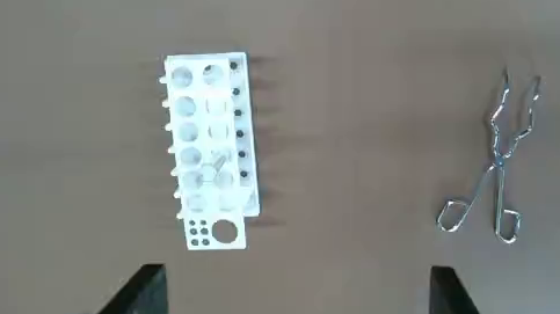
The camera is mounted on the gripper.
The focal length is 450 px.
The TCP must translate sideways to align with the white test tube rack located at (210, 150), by 4.9 inches to the left.
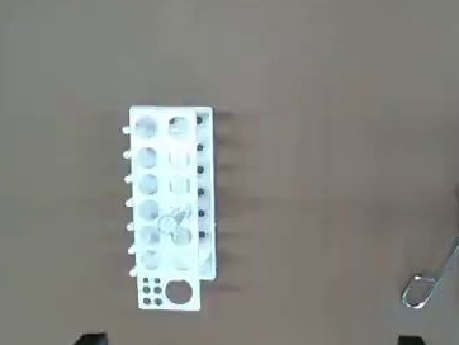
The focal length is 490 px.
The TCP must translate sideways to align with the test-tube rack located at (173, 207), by 4.5 inches to the left.
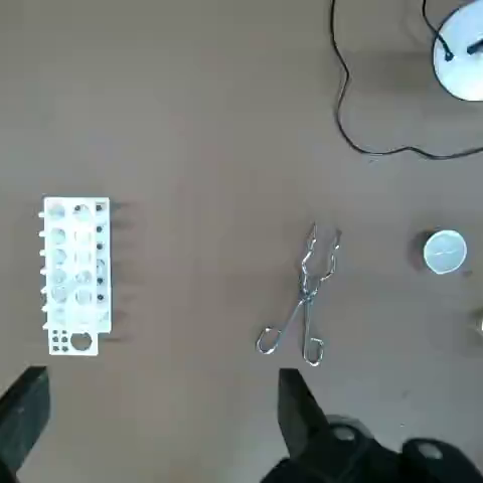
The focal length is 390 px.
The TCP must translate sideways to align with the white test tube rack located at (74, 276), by 6.0 inches to the left.
